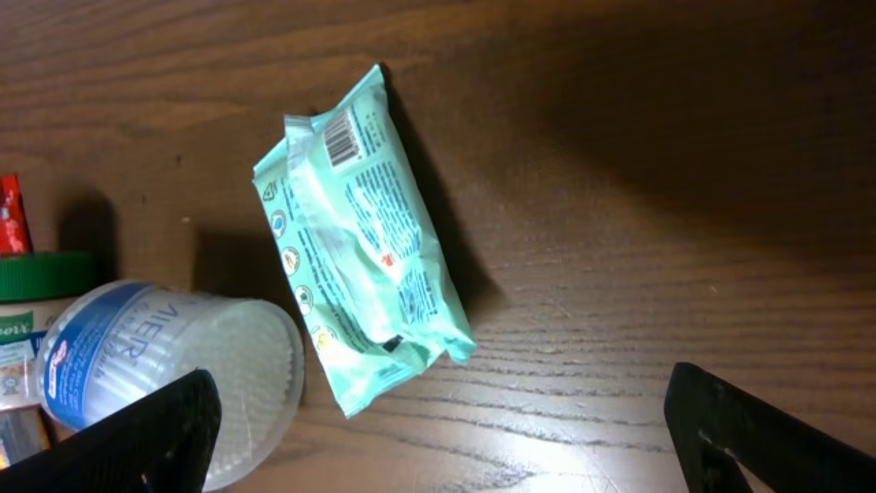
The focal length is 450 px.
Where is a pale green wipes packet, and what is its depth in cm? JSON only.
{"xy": [342, 200], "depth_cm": 18.5}
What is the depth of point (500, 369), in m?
0.19
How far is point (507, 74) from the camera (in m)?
0.18
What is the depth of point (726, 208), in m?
0.15
